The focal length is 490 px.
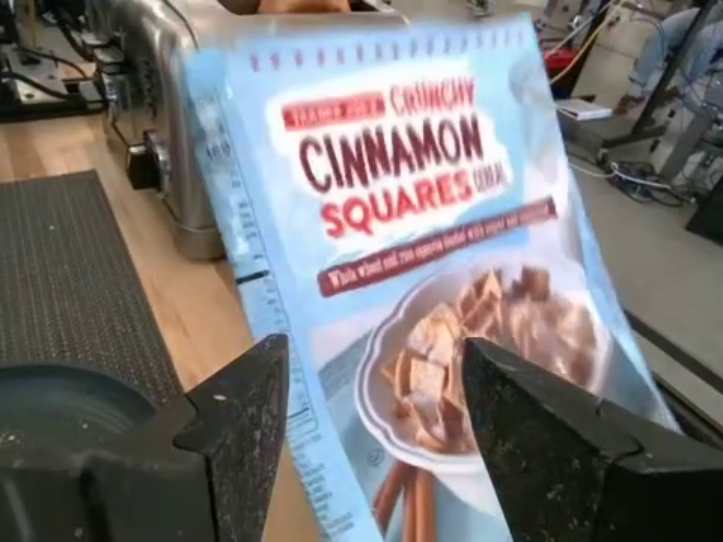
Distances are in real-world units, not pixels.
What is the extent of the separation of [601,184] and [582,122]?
0.492 meters

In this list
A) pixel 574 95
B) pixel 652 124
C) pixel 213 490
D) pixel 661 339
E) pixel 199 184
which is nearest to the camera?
pixel 213 490

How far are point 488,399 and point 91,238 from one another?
418 mm

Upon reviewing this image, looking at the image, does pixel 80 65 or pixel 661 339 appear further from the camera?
pixel 661 339

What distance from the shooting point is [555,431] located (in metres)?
0.074

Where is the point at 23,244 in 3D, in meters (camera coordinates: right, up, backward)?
(-0.290, 0.023, -0.396)

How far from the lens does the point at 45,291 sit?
1.182 feet

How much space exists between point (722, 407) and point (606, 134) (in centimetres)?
182.6

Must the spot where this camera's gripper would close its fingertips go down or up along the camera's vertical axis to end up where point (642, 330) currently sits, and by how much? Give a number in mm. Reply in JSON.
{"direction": "down", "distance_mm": 203}

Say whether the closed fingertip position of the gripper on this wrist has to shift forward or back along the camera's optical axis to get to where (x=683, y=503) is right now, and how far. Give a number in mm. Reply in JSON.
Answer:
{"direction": "back", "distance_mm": 58}

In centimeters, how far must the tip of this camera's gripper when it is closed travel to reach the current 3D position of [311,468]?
11.3

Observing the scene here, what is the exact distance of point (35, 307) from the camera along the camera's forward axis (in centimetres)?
34.6

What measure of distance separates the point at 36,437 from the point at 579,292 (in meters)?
0.321

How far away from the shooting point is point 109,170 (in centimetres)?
50.6

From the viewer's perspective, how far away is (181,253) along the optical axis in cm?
41.8

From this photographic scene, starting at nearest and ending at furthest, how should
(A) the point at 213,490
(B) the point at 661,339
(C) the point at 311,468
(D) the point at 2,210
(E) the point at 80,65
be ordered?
(A) the point at 213,490 < (C) the point at 311,468 < (D) the point at 2,210 < (E) the point at 80,65 < (B) the point at 661,339

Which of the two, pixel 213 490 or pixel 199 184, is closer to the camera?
pixel 213 490

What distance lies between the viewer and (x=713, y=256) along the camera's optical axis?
7.710ft

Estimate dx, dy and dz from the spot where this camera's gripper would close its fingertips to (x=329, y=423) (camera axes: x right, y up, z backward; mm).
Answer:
(-18, -47, -99)

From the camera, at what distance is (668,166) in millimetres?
2779

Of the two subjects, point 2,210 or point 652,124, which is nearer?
point 2,210

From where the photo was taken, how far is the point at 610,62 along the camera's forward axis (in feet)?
11.140

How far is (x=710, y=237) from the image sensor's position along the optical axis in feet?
8.135

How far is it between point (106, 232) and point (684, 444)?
0.457m

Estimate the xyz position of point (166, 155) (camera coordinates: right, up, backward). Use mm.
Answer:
(-153, 90, -372)

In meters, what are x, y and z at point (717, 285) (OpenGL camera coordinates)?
(1.530, -0.062, -2.165)
